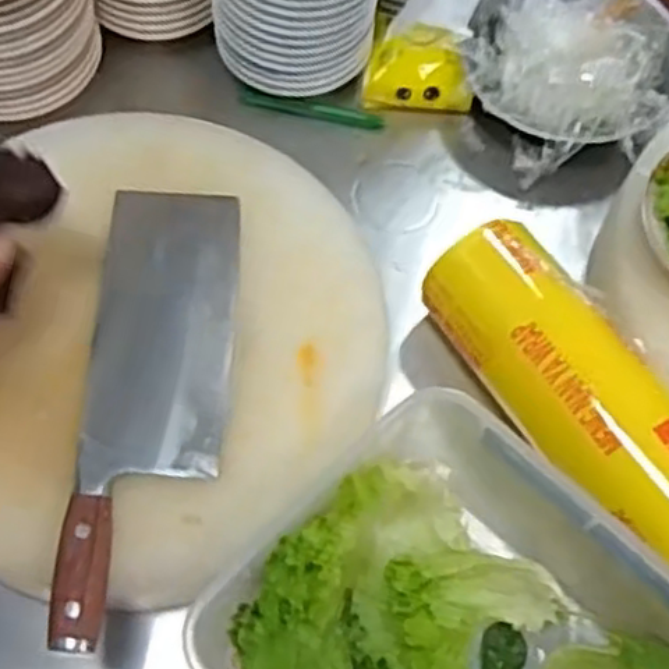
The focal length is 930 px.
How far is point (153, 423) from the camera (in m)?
0.611
